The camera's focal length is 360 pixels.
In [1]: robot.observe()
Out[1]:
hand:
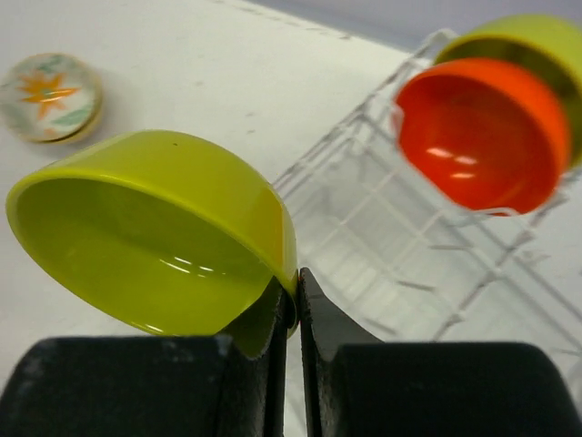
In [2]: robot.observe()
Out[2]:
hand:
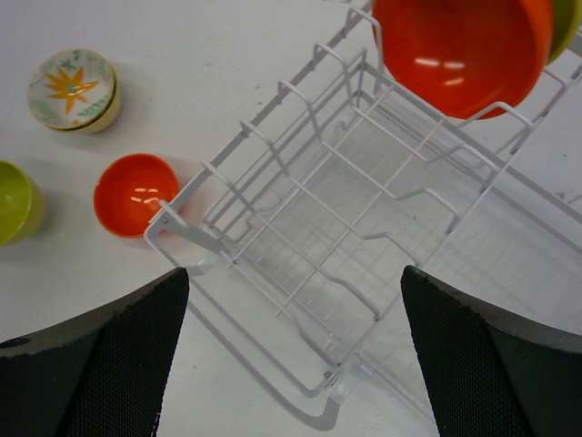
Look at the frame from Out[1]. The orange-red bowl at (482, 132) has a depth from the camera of 0.241 m.
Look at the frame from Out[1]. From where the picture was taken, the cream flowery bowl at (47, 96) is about 0.481 m away.
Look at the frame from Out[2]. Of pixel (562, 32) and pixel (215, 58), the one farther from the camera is pixel (215, 58).
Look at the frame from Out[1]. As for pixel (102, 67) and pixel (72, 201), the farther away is pixel (102, 67).
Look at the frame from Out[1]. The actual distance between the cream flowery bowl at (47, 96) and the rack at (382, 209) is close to 0.484 m.
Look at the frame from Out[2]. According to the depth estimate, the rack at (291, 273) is 0.470 m from the camera.
